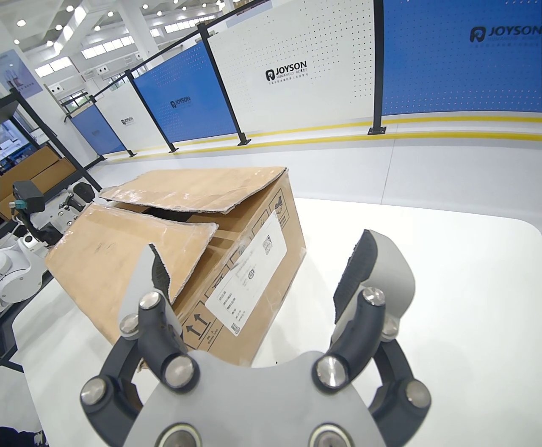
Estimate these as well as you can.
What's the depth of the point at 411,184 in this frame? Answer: Roughly 4ft
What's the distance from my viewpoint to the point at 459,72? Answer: Roughly 4ft
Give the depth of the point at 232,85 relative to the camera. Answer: Roughly 7ft
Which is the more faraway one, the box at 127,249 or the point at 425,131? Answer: The point at 425,131
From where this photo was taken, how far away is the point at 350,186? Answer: Roughly 5ft
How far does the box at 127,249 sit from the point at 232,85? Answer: Roughly 8ft
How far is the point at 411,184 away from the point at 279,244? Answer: Roughly 4ft
